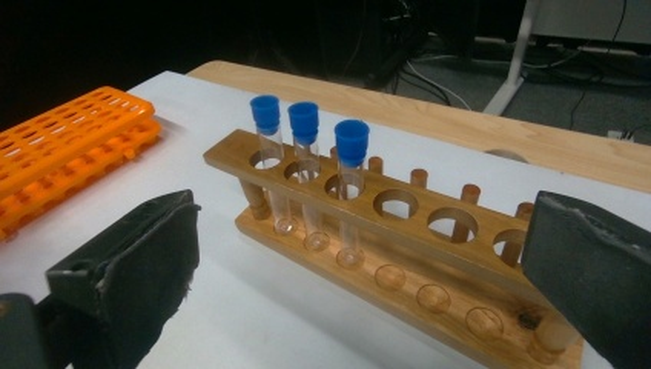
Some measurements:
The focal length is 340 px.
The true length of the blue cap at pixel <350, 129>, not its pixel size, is 0.02 meters.
